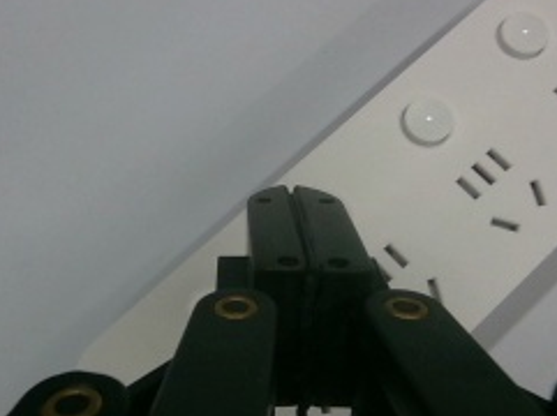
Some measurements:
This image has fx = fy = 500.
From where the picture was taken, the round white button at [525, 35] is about 15.1 cm away.
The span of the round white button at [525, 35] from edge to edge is 1.4 cm.
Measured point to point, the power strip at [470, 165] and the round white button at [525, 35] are 4.6 cm apart.
